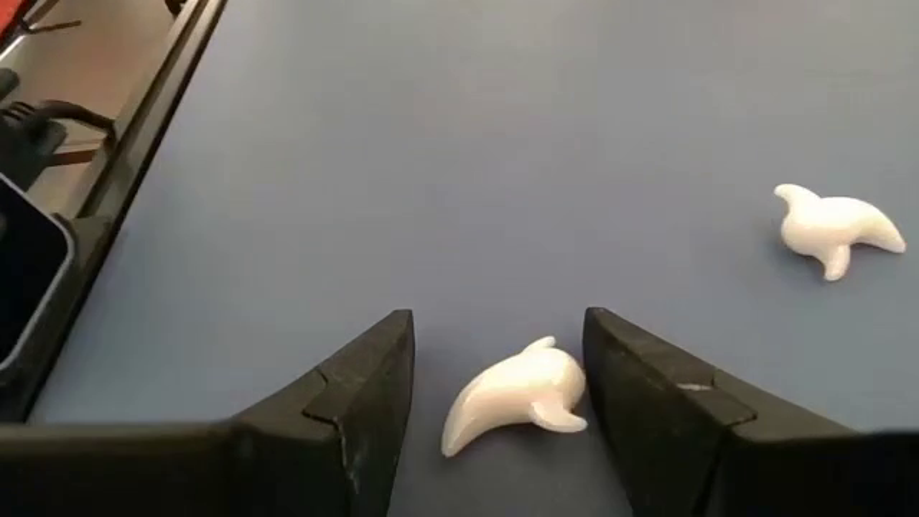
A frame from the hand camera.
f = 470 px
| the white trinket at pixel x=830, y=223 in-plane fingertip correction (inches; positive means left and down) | [-3.3, -0.9] |
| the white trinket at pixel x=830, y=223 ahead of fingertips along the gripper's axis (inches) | 0.7 |
